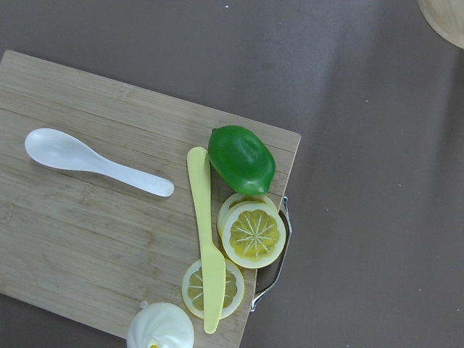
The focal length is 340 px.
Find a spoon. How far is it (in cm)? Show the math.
Location: (52, 148)
Edge pixels: (25, 140), (163, 177)
Span in the image = √((163 - 25)² + (177 - 140)²) = 143 px
True span ≈ 13.8 cm
Depth = focal length × true span / span in the image = 340 × 13.8 / 143 = 32.8 cm
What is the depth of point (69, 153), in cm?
33.1
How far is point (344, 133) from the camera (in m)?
0.35
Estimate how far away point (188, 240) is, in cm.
32.8
